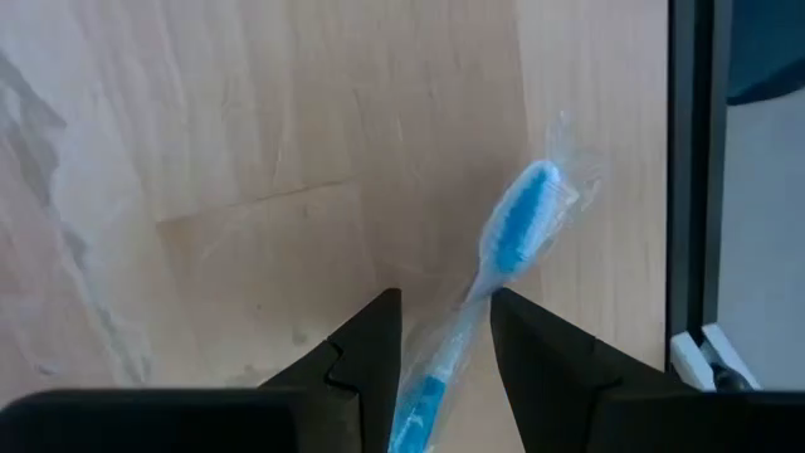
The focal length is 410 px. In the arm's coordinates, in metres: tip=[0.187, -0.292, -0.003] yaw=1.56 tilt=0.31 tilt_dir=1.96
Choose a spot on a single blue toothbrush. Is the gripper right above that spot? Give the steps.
Single blue toothbrush: pixel (516, 233)
Going straight down, the gripper lands at: (437, 295)
Gap right in the image: about 0.020 m
Gap up in the image: about 0.017 m
Image right, in the arm's axes = (cos(yaw), sin(yaw)) = (cos(1.56), sin(1.56)) = (0.011, 1.000)
Image up, in the arm's axes = (-sin(yaw), cos(yaw)) = (-1.000, 0.011)
Move = gap right * image right + gap up * image up = 0.020 * (0.011, 1.000) + 0.017 * (-1.000, 0.011) = (-0.017, 0.020) m
Goal = tip + move = (0.187, -0.292) + (-0.017, 0.020) = (0.170, -0.272) m
Length of the move = sqrt((-0.017)^2 + 0.020^2) = 0.026 m
Lined up (within 0.02 m)? 0.026 >= 0.02, so no
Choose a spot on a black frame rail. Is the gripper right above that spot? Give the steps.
Black frame rail: pixel (692, 189)
Going straight down, the gripper lands at: (437, 295)
Gap right in the image: about 0.084 m
Gap up in the image: about 0.027 m
Image right, in the arm's axes = (cos(yaw), sin(yaw)) = (cos(1.56), sin(1.56)) = (0.011, 1.000)
Image up, in the arm's axes = (-sin(yaw), cos(yaw)) = (-1.000, 0.011)
Move = gap right * image right + gap up * image up = 0.084 * (0.011, 1.000) + 0.027 * (-1.000, 0.011) = (-0.026, 0.084) m
Goal = tip + move = (0.187, -0.292) + (-0.026, 0.084) = (0.161, -0.208) m
Length of the move = sqrt((-0.026)^2 + 0.084^2) = 0.088 m
Lined up (within 0.02 m)? 0.088 >= 0.02, so no
